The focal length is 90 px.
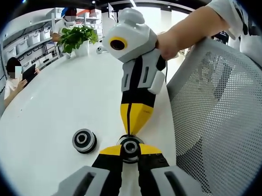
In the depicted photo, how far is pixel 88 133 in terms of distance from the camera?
13.6 cm

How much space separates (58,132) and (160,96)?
0.868 ft

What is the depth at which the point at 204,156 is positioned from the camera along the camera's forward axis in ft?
0.32

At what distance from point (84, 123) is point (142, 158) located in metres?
0.14

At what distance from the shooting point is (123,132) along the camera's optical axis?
0.521 ft

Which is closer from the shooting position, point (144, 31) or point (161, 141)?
point (144, 31)

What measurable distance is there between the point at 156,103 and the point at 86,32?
2.463ft

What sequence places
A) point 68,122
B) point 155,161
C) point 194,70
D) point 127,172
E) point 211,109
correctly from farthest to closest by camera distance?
point 194,70 > point 68,122 > point 211,109 > point 127,172 > point 155,161

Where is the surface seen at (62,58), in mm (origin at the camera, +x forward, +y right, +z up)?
(852, -837, 502)

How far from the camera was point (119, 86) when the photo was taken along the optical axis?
0.884 feet

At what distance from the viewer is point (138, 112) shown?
12.4cm

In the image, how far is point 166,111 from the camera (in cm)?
19.3

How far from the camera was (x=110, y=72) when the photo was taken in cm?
35.0

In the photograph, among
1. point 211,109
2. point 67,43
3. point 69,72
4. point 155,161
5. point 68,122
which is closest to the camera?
point 155,161

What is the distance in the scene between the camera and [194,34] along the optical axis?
0.15 m

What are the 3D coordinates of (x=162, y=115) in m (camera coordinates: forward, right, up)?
(0.185, 0.065, -0.037)

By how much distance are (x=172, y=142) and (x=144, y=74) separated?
124mm

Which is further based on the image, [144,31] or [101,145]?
[101,145]

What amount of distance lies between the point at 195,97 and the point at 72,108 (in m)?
0.30

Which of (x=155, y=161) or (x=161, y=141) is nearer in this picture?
(x=155, y=161)

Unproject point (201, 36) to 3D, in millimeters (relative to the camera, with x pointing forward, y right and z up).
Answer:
(145, 172, 157)

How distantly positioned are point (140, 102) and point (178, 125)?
11.6cm

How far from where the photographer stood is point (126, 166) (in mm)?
113
